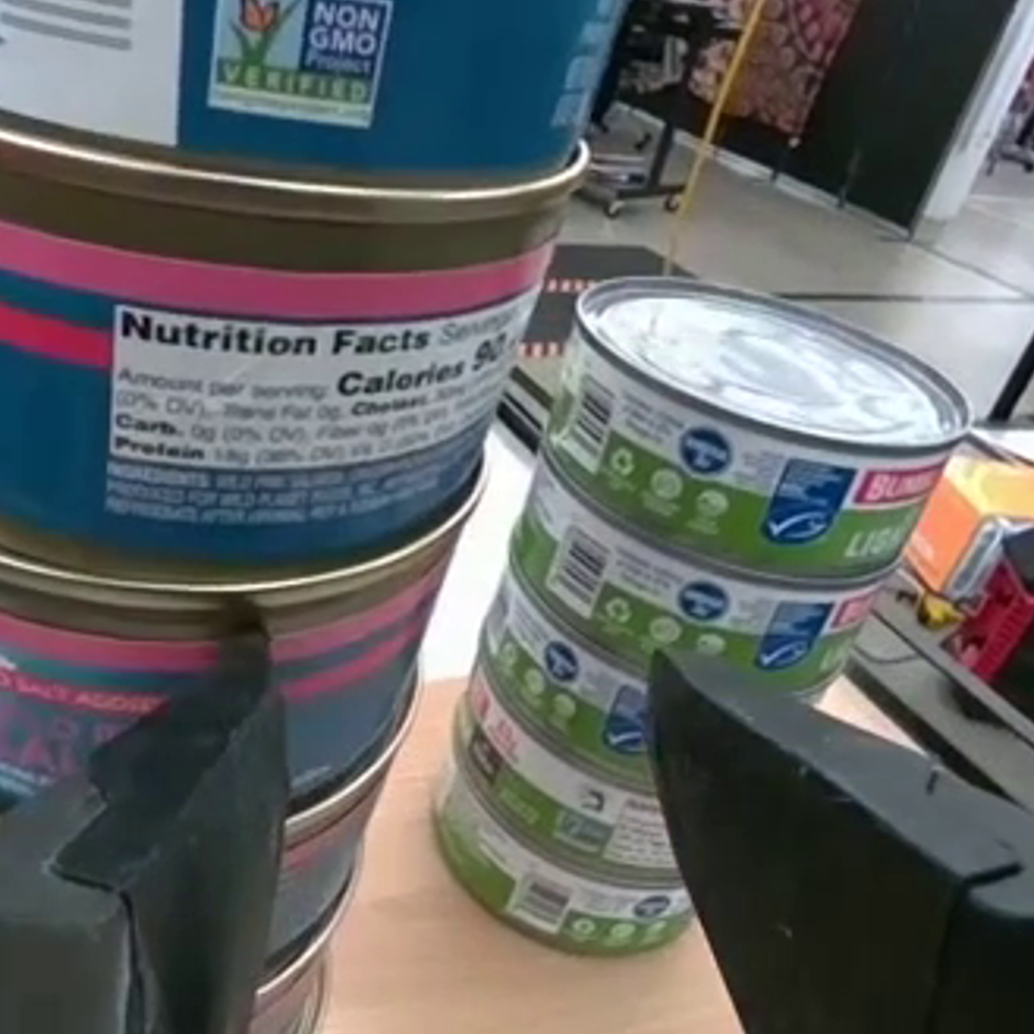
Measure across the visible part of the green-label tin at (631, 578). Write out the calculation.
Real span ≈ 7.6 cm
Opposite edges: (513, 537), (845, 654)
Span in pixels = √((845 - 513)² + (654 - 537)²) = 352 px
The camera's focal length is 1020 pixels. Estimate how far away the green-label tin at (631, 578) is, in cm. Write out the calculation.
Depth = focal length × real span / span in pixels = 1020 × 7.6 / 352 = 22.0 cm
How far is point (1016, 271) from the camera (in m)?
5.169
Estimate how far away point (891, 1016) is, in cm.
6.6
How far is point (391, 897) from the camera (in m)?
0.272
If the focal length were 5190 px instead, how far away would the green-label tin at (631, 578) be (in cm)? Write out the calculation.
Depth = focal length × real span / span in pixels = 5190 × 7.6 / 352 = 112.1 cm
